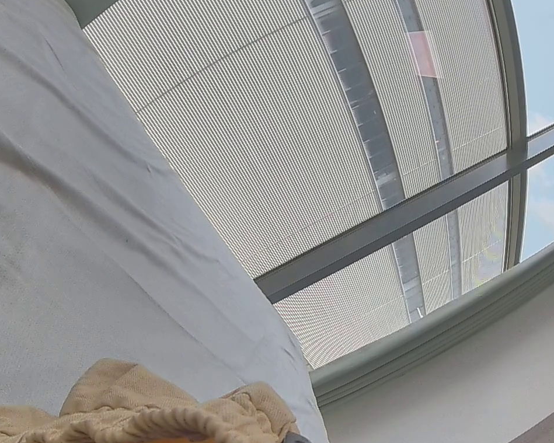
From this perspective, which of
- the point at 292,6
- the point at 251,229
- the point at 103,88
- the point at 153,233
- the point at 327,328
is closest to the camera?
the point at 153,233

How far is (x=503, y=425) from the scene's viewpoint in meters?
1.335

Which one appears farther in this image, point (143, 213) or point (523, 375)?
point (523, 375)

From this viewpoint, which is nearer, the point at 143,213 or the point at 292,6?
the point at 143,213

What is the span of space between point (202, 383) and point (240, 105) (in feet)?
3.289

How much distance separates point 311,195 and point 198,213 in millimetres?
570

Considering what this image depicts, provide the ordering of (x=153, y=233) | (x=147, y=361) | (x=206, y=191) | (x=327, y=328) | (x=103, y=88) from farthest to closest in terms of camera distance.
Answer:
1. (x=327, y=328)
2. (x=206, y=191)
3. (x=103, y=88)
4. (x=153, y=233)
5. (x=147, y=361)

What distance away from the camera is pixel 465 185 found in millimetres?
1459

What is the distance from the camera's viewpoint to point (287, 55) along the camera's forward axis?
3.628ft

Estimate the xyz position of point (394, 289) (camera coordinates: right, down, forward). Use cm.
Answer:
(69.2, 38.1, 167.0)

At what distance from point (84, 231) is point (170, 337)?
21.6 cm

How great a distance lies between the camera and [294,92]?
3.863ft

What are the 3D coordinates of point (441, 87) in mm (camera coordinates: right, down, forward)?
(761, -647, 1293)

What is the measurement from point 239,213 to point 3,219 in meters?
1.113

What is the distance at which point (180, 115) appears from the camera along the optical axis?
111.1 centimetres

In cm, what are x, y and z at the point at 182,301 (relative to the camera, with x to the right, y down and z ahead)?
(-19.0, 15.6, 57.2)

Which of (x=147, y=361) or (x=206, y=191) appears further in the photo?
(x=206, y=191)

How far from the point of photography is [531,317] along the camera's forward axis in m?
1.770

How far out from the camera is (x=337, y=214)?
1.493 m

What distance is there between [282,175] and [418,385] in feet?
5.470

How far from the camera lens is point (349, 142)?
1327mm

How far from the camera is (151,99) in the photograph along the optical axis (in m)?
1.055

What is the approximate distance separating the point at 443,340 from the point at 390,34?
1813 mm
